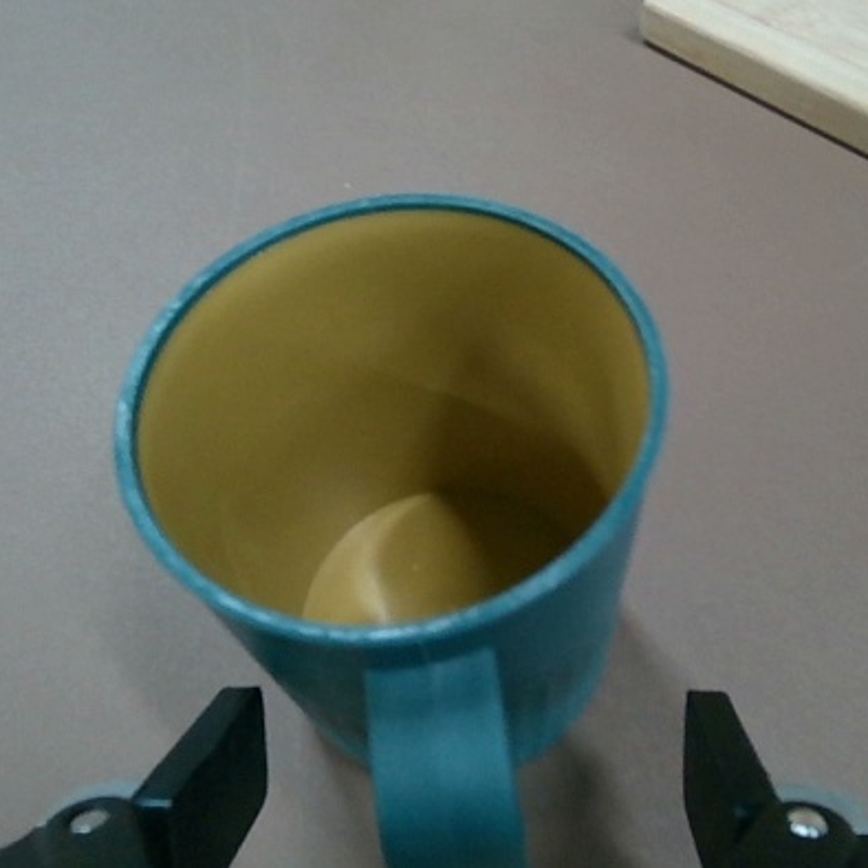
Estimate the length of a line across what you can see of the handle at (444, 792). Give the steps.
Physical size ≈ 1.7 cm
Endpoints: (374, 804), (513, 782)
Size in the image = sqrt((513 - 374)^2 + (804 - 782)^2) = 141 px
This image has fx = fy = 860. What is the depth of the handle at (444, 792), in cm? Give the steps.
Depth = focal length * physical size / size in the image = 860 * 1.7 / 141 = 10.4 cm
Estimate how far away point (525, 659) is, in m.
0.12
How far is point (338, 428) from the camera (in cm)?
18.6
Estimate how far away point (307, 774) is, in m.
0.19
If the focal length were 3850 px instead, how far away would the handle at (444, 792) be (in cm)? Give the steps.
Depth = focal length * physical size / size in the image = 3850 * 1.7 / 141 = 46.4 cm
